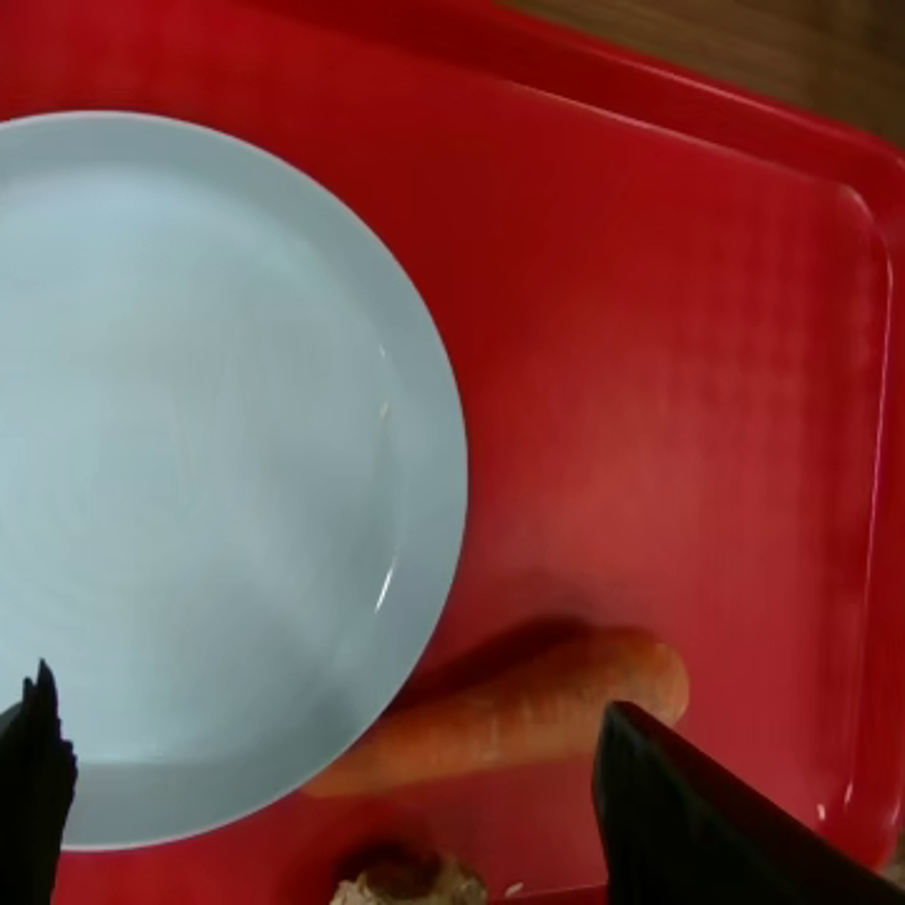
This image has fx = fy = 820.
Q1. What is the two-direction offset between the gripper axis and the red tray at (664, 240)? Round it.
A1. Right: 0.12 meters / up: 0.01 meters.

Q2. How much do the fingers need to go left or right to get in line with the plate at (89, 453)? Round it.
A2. Left: 0.07 meters.

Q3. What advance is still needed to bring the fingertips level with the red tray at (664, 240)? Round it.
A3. 0.22 meters.

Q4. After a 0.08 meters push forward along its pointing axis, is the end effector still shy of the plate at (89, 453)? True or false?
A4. True.

